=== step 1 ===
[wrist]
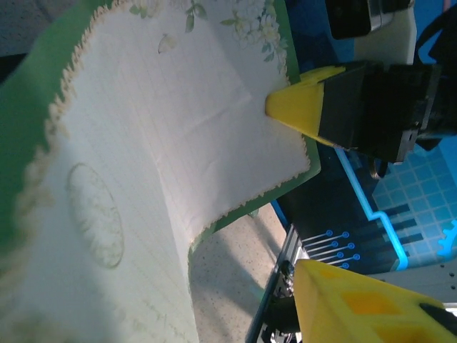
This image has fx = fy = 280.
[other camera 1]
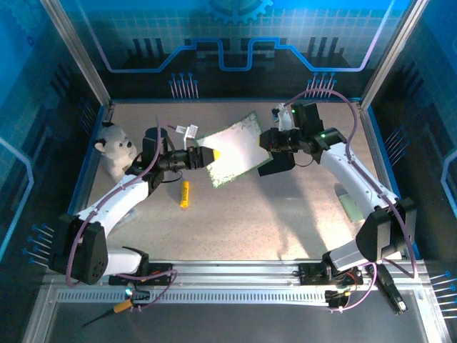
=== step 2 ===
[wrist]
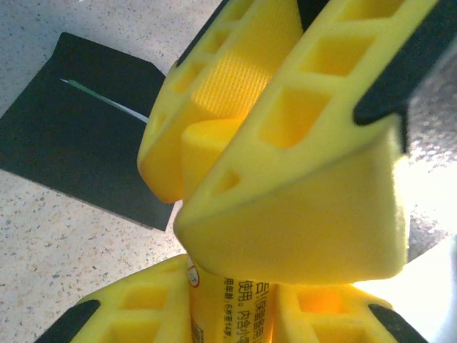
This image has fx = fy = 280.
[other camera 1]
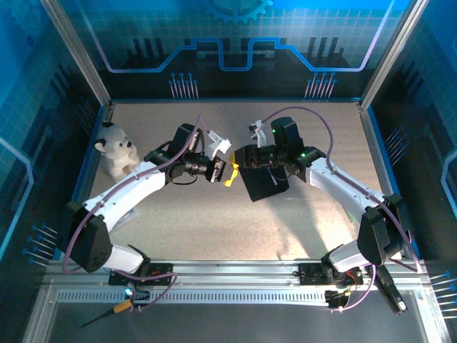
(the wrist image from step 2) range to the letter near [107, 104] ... 30.0 cm
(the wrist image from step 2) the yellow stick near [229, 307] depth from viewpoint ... 6.7 cm
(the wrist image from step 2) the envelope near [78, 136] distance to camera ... 27.4 cm
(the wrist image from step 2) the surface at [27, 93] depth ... 26.1 cm
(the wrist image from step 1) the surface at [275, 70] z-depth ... 18.8 cm
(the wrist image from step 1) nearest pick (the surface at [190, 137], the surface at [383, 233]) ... The surface at [190, 137]
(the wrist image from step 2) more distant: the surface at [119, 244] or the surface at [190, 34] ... The surface at [190, 34]
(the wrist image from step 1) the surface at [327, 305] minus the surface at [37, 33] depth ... -28.5 cm
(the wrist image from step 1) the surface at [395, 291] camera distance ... 6.9 cm
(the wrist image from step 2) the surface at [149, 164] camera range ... 6.9 cm
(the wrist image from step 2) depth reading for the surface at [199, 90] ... 6.8 cm
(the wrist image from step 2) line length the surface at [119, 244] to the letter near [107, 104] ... 14.9 cm
